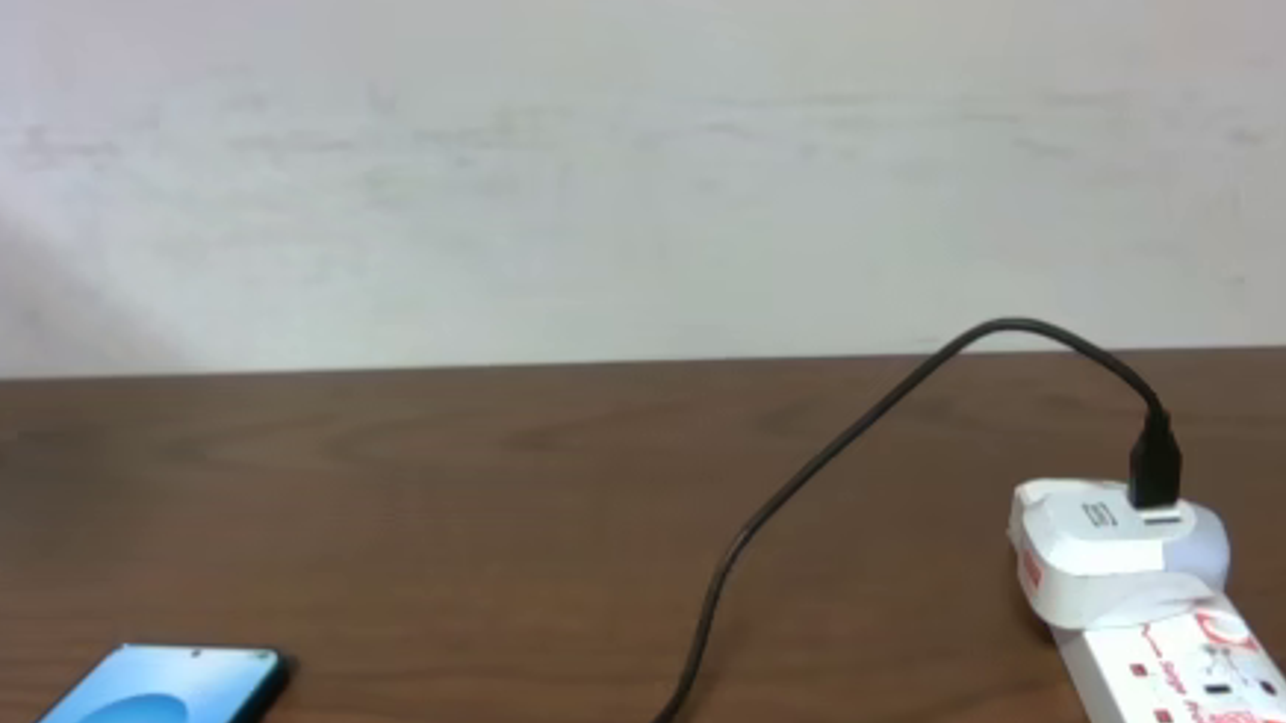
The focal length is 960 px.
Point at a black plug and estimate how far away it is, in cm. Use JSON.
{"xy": [1157, 450], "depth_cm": 32.9}
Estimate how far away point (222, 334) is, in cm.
60.7
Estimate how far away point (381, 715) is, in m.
0.345
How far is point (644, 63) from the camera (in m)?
0.523
